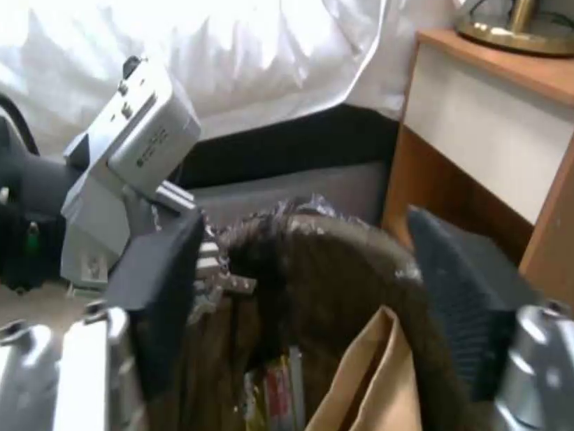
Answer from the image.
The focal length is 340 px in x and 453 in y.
is the point at 246,52 behind the point at 421,156 depth-wise
Answer:
no
Is the gap between the camera and the point at 328,168 smaller than 40 centimetres?
Answer:
no
Estimate depth: the point at 399,12. Round it.
Answer:
The camera is 75 centimetres from the point at 399,12.
